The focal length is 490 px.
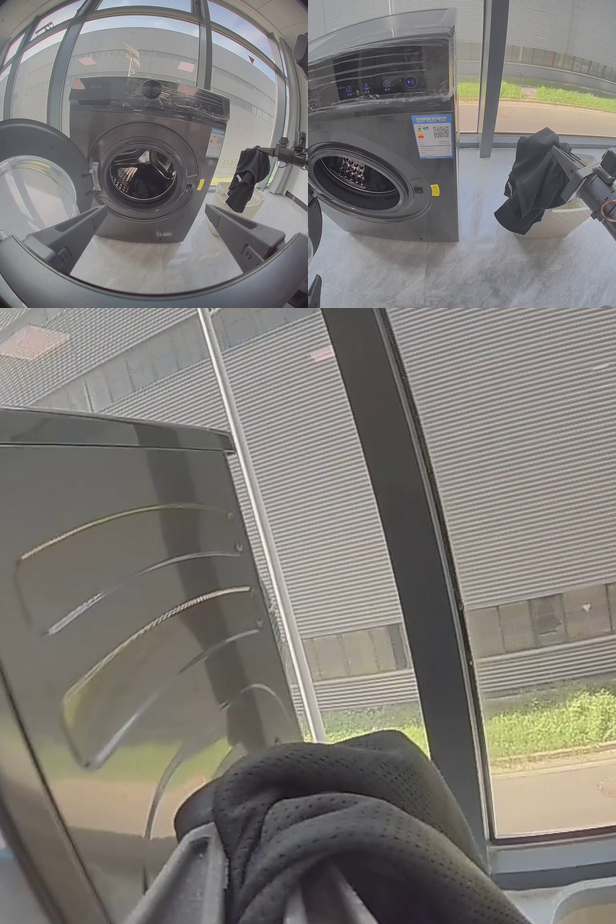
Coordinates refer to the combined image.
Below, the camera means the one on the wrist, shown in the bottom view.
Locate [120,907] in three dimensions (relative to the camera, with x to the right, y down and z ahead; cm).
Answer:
(-10.8, 18.0, 26.3)

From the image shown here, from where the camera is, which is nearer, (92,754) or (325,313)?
(92,754)

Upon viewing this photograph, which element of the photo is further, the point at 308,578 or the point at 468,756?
the point at 308,578

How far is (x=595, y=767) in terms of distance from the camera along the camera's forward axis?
76.2 cm

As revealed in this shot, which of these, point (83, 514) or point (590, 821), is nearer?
point (83, 514)

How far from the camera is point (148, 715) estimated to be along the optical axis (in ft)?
1.067

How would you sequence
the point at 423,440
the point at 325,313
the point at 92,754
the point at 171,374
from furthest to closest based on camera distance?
1. the point at 171,374
2. the point at 423,440
3. the point at 325,313
4. the point at 92,754

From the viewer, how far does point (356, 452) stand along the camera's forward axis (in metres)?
0.721

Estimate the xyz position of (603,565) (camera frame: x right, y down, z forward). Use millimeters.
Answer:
(430, -66, 664)

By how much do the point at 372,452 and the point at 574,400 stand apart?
294mm

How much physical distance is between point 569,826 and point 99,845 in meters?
0.839

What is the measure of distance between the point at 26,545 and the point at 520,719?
2.491 feet

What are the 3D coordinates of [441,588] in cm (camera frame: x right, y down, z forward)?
(17.1, -3.3, 62.9)

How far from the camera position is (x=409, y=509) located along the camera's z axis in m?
0.608

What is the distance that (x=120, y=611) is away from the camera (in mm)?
315

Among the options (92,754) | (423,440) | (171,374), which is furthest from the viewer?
(171,374)

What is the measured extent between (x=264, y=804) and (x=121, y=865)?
0.790 ft

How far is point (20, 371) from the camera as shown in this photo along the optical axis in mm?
865

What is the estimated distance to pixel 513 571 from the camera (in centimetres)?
70.3

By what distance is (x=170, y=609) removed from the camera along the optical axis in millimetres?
374

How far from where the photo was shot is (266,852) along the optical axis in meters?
0.081

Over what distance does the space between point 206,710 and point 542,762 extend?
638mm

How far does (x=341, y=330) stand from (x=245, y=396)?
0.230m
